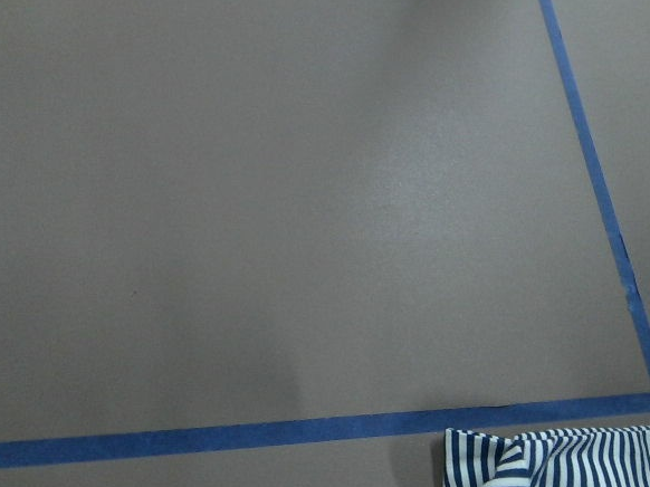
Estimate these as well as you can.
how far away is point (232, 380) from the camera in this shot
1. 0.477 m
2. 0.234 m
2
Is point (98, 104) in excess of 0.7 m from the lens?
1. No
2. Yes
1
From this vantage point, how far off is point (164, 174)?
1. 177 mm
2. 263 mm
2
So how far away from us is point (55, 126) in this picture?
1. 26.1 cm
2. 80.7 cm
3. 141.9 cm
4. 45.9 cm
1
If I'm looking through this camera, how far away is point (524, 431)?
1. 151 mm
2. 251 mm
2
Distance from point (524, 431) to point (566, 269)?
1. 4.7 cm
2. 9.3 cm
2
